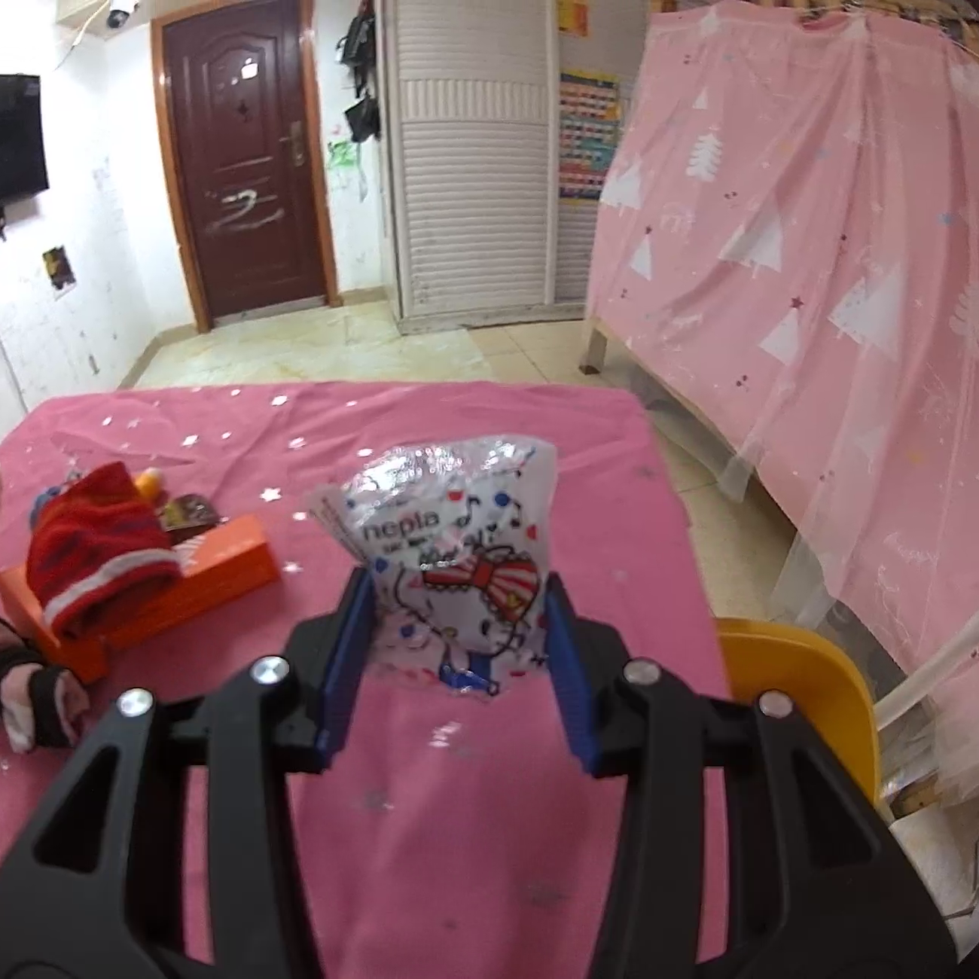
the wrapper width, estimated:
4.9 centimetres
